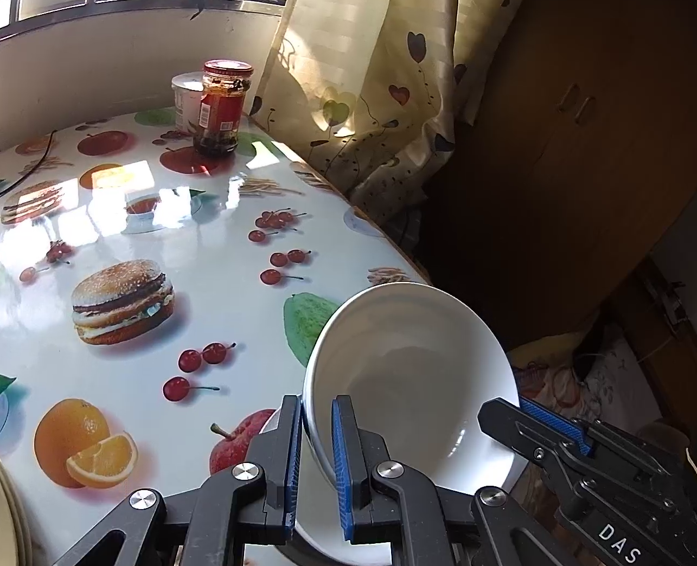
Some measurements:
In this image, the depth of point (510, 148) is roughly 84.0 centimetres.
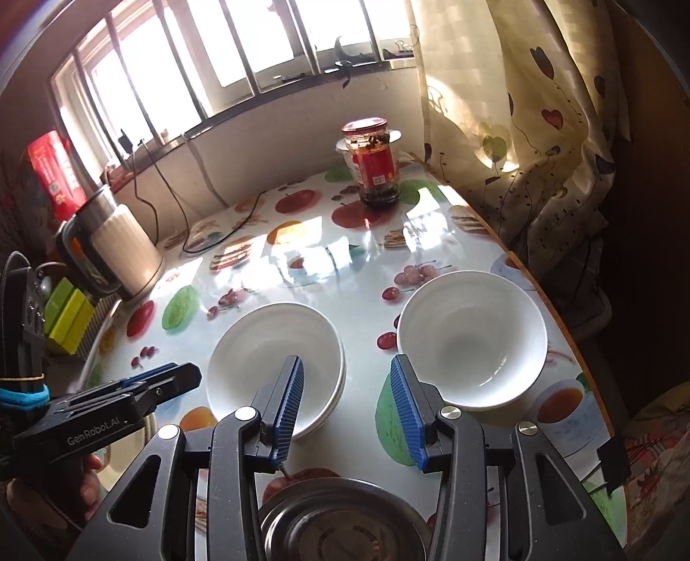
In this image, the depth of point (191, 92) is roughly 40.2 centimetres.
